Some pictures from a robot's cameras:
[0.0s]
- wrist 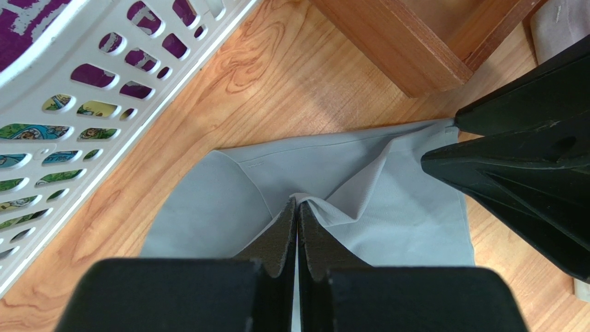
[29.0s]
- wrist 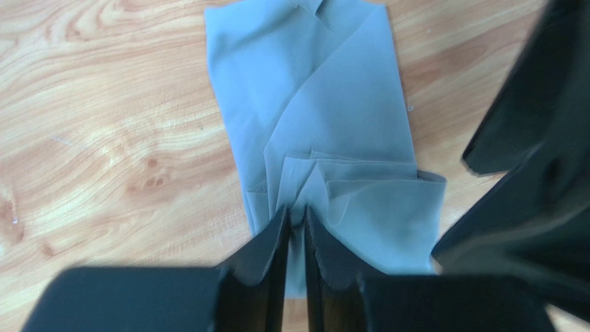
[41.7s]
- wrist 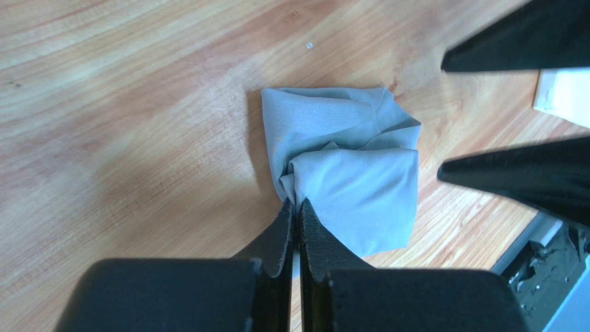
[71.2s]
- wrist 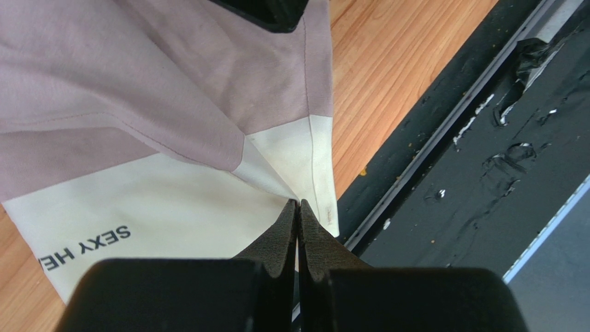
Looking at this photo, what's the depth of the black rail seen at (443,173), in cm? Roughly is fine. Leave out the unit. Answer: 20
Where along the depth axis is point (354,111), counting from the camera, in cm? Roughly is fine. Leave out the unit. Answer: 17
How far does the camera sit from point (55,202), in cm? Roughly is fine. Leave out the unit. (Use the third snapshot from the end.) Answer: 17
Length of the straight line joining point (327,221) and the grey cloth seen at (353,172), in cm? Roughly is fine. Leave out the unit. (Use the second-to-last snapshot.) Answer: 3
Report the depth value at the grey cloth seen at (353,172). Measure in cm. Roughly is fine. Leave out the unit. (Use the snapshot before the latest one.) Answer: 15
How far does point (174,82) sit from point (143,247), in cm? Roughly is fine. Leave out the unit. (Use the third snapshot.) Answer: 7
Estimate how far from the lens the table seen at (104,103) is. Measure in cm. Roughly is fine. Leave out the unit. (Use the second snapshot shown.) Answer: 17
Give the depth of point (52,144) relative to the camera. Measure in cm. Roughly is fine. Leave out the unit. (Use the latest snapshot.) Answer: 14
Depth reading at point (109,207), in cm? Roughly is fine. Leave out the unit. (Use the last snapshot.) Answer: 15
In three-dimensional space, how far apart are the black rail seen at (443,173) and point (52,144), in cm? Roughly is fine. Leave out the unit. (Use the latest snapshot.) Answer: 22
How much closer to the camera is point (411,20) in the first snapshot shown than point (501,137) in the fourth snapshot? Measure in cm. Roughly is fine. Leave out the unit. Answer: 9
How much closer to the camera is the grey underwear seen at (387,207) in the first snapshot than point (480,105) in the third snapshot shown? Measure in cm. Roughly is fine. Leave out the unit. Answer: 5
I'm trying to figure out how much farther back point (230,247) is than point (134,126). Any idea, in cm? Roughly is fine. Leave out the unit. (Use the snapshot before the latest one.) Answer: 3
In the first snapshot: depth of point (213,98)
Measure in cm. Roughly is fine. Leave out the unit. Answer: 16
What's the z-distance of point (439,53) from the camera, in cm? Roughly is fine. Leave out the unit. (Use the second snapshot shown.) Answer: 16
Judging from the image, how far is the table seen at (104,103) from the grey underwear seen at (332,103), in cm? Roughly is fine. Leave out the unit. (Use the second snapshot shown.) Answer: 13
